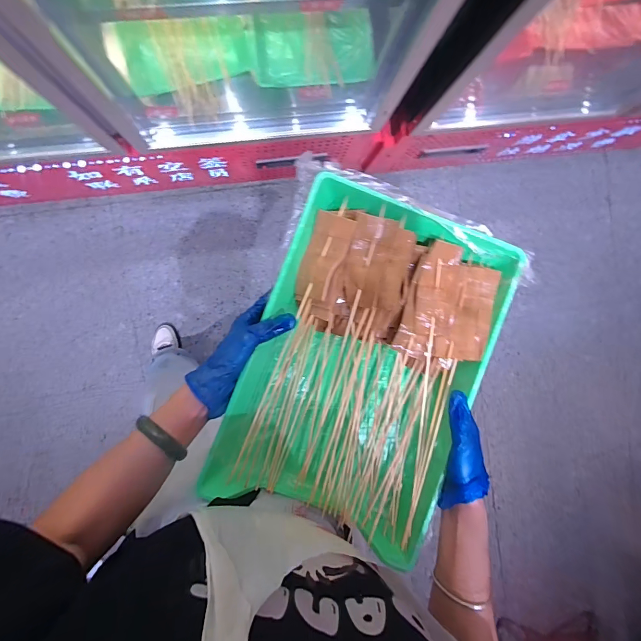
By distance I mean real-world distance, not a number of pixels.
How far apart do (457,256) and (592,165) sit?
4.284 ft

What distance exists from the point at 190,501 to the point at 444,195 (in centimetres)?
125.7

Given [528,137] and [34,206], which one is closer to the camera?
[528,137]

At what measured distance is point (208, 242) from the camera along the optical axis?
4.180 feet

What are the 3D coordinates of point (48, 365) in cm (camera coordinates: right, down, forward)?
(-89.0, 14.7, 124.5)

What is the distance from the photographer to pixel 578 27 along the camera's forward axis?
2.888ft

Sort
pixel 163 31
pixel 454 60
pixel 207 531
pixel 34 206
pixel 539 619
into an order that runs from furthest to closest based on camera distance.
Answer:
pixel 539 619
pixel 34 206
pixel 163 31
pixel 454 60
pixel 207 531

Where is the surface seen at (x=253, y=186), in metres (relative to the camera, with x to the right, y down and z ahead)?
(-0.215, -0.432, 1.227)

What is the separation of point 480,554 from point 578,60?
133.5 cm

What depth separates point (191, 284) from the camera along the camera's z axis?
4.253 ft

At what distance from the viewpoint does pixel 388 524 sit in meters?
0.453

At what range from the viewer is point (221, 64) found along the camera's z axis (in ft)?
2.757

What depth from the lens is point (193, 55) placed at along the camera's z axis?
0.822 m

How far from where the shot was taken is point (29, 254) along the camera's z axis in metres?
1.249

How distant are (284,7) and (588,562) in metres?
2.014

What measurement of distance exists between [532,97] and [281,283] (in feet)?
3.207

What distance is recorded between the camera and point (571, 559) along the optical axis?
1.451 meters

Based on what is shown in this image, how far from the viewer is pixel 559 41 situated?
2.916 feet

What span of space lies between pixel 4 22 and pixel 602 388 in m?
1.830

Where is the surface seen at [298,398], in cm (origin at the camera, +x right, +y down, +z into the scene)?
(-2.7, 9.7, 47.5)

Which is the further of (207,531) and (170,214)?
(170,214)

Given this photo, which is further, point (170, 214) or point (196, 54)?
point (170, 214)

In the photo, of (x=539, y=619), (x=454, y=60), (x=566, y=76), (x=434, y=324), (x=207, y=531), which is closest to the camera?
(x=207, y=531)
